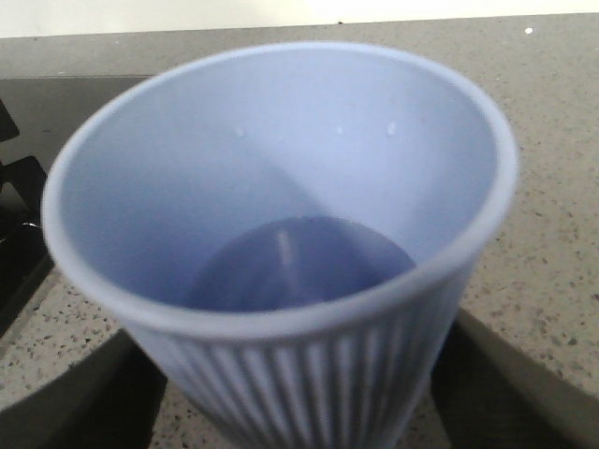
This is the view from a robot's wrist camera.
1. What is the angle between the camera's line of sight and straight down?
46 deg
